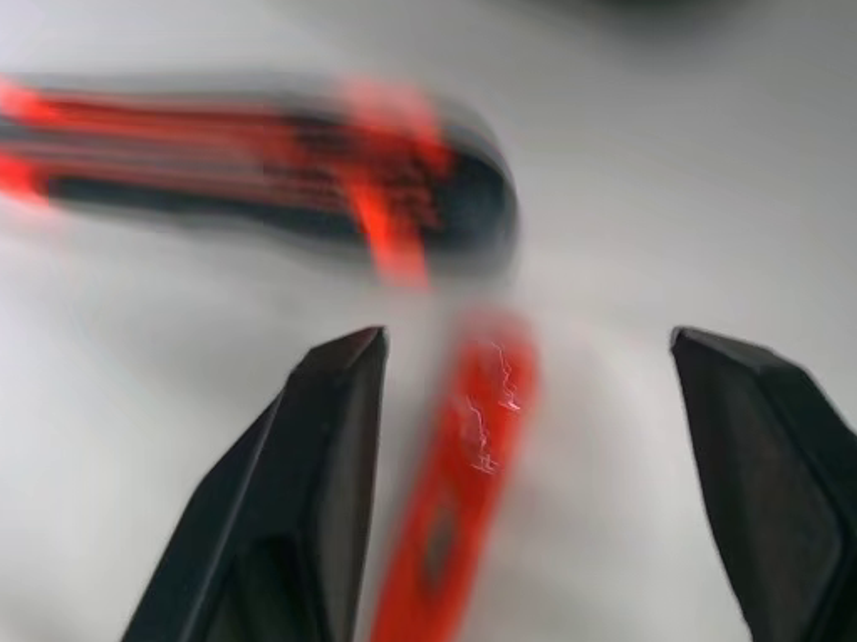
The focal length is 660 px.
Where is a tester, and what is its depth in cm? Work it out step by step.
Pixel: (480, 440)
Opposite edges: (411, 494), (490, 520)
Size in pixels = sqrt((490 - 411)^2 + (520 - 494)^2) = 83 px
Actual size: about 1.7 cm
Depth = focal length * actual size / size in pixels = 660 * 1.7 / 83 = 13.5 cm
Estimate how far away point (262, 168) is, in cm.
14.5
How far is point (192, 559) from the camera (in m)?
0.061
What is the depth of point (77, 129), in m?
0.156
